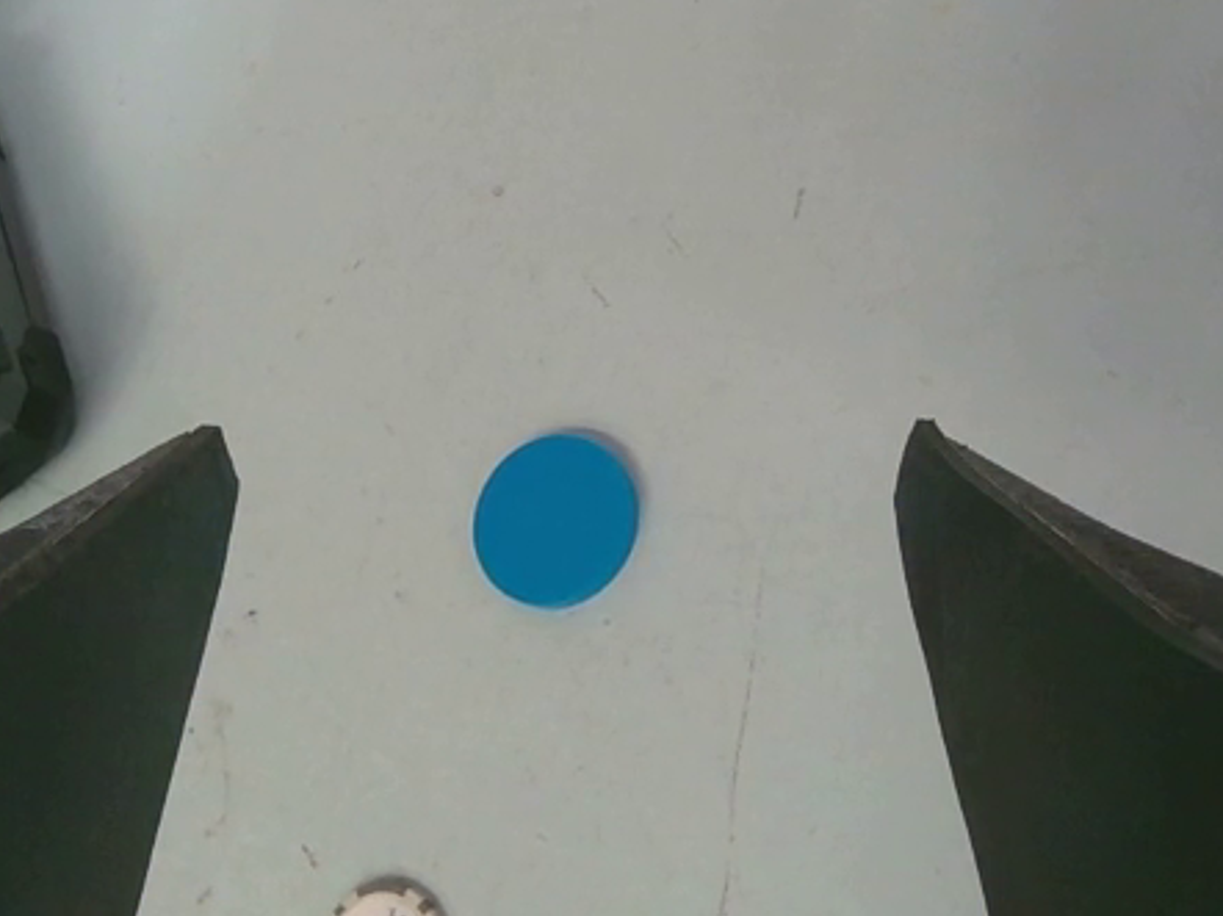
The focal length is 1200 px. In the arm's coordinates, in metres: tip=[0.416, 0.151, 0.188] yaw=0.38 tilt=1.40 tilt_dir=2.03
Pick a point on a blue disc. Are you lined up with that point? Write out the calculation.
Blue disc: pixel (557, 524)
Spot straight below the gripper: (872, 696)
Error right in the picture ≈ -0.082 m
Error up in the picture ≈ 0.053 m
Picture right, in the arm's axes = (cos(yaw), sin(yaw)) = (cos(0.38), sin(0.38)) = (0.929, 0.371)
Picture up, in the arm's axes = (-sin(yaw), cos(yaw)) = (-0.371, 0.929)
Move = error right × picture right + error up × picture up = -0.082 × (0.929, 0.371) + 0.053 × (-0.371, 0.929) = (-0.096, 0.019) m
New position = tip + move = (0.416, 0.151) + (-0.096, 0.019) = (0.320, 0.170) m
Length of the move = √((-0.096)² + 0.019²) = 0.098 m
Lined up (within 0.02 m)? 0.098 ≥ 0.02, so no
